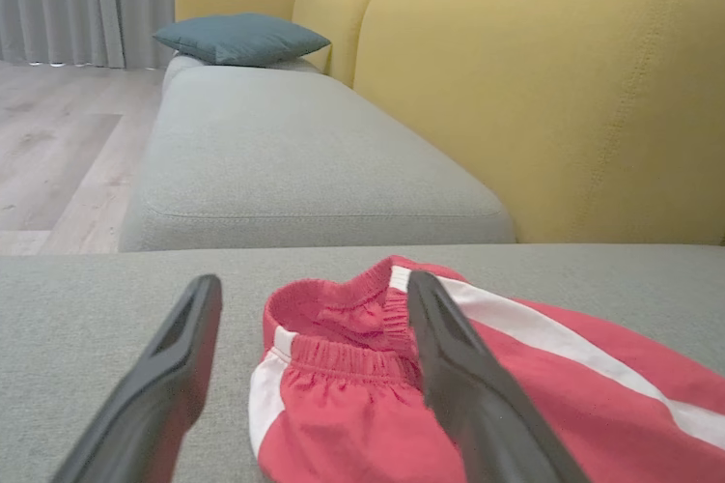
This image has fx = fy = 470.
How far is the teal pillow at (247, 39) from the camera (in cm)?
173.7
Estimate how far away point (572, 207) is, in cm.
65.8
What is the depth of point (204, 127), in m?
0.82
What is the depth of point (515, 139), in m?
0.75
